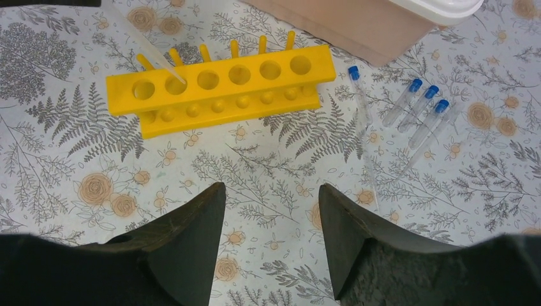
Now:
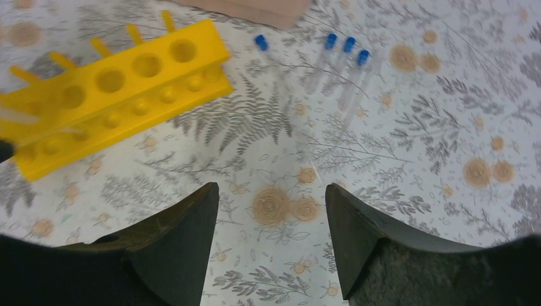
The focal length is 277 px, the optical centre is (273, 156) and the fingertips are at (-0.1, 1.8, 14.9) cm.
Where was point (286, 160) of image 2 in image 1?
[350, 178]
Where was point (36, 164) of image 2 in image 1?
[151, 125]
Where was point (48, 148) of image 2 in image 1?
[164, 116]
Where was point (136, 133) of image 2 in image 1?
[232, 121]
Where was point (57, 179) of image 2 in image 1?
[162, 142]
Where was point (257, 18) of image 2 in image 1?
[356, 51]
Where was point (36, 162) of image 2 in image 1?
[153, 124]
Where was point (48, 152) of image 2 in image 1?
[164, 118]
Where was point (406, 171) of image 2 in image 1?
[459, 220]
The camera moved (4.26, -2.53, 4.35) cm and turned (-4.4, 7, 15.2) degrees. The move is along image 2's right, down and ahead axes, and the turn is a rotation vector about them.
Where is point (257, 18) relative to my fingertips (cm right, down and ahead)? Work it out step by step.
Same point in image 1: (356, 51)
Lens distortion: small
Without the rotation = (356, 51) rotated by (4.4, -7, -15.2) degrees = (290, 15)
Disparity in x = 290 − 257 = 33 px
Pixels from centre = 290 − 273 = 17 px
Depth = (focal length × move right − pixels from centre × move ahead) ÷ disparity = (277 × 4.26 − 17 × 4.35) ÷ 33 = (1180.02 − 73.95) ÷ 33 = 1106.07 ÷ 33 = 33.5 cm
Right of the camera ≈ -1.9 cm
Down from the camera ≈ -16.8 cm
Offset = (right, down, depth) − fingertips = (-1.9, -16.8, 33.5) − (-0.1, 1.8, 14.9) = (-1.8, -18.6, 18.6) cm
If I closed now, would that point be between the fingertips? no
